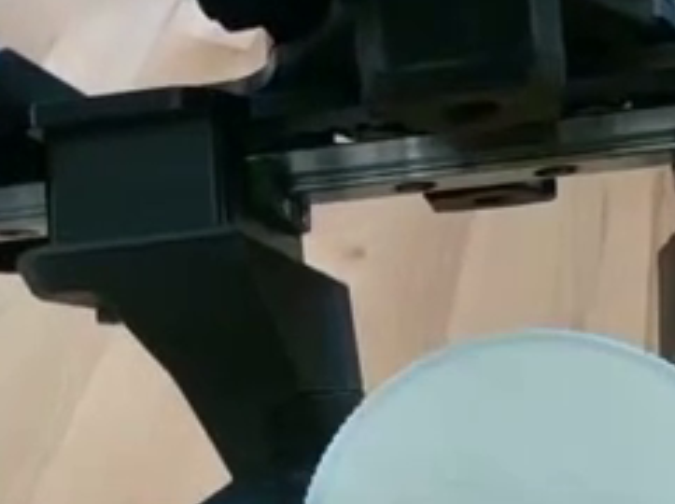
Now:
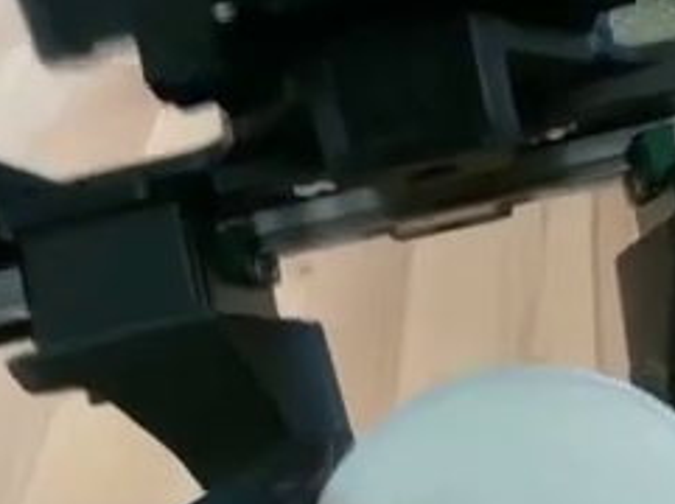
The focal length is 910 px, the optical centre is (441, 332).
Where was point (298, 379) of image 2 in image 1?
[317, 334]
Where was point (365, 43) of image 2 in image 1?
out of view
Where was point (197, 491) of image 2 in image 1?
[226, 463]
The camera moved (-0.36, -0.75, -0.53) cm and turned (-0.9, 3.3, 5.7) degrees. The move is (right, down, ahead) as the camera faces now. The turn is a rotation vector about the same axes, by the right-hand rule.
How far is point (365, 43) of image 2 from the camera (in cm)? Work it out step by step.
In image 1: out of view, so can't triangulate
Estimated depth ≈ 11.1 cm
